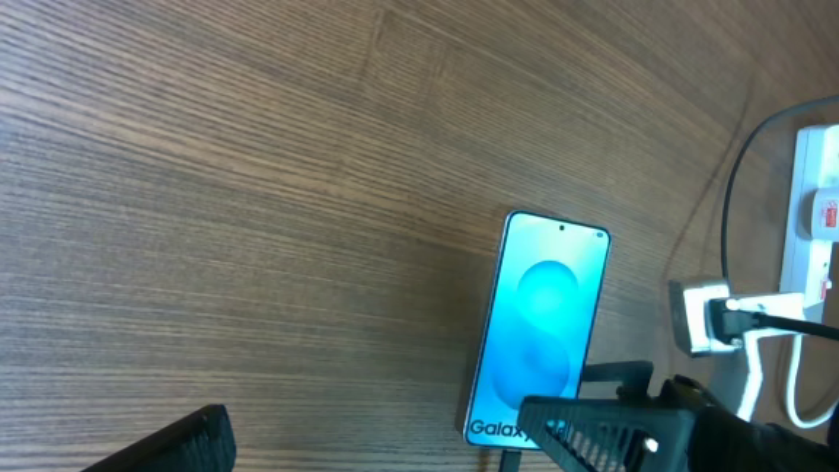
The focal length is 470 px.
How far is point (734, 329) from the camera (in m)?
0.232
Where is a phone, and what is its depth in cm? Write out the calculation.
Position in the image: (555, 249)
Endpoints: (511, 448), (561, 220)
Size in pixels = √((561 - 511)² + (448 - 220)²) = 233 px
True size ≈ 14.8 cm
Distance from the camera = focal length × true size / size in pixels = 470 × 14.8 / 233 = 29.9 cm
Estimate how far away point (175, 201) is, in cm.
19.4
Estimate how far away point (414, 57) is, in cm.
23.8
